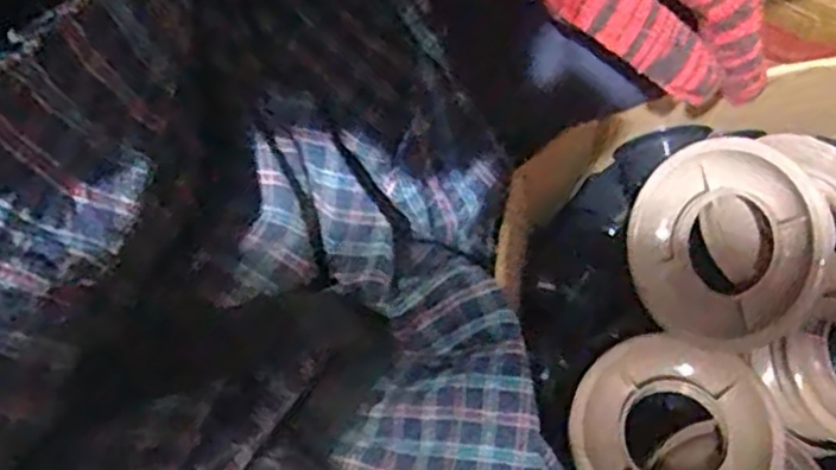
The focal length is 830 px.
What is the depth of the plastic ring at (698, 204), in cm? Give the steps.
Edges: (730, 136), (730, 350)
True span ~ 12.9 cm
Apparent span = 350 - 136 = 214 px
Distance from the camera = focal length * true span / apparent span = 830 * 12.9 / 214 = 50.0 cm
